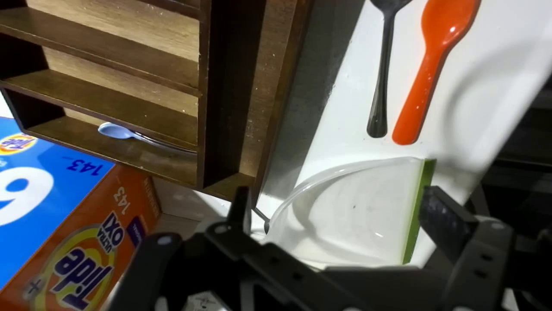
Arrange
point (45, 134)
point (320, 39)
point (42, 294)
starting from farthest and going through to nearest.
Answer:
point (45, 134)
point (42, 294)
point (320, 39)

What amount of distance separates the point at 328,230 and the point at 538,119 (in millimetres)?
950

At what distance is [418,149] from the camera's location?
321 millimetres

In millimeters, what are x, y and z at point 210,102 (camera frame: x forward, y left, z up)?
(303, 65, 53)

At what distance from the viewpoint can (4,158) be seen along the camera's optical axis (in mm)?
393

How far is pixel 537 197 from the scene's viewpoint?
96.6cm

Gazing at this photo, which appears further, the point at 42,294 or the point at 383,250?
the point at 383,250

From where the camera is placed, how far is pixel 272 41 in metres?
0.283

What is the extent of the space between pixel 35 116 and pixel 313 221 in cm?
37.2

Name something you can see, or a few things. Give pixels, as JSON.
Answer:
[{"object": "green lip", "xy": [419, 211]}, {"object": "shiny metal spoon", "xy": [116, 130]}]

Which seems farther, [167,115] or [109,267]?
[109,267]

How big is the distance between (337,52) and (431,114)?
0.339 ft

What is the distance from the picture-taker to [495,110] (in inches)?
10.79

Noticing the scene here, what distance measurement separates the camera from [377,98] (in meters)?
0.298

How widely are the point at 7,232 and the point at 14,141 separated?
158 millimetres

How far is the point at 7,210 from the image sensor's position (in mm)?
339

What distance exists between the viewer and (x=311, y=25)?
0.273 meters

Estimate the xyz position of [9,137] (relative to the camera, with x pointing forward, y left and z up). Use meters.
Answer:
(0.422, 0.358, 0.027)
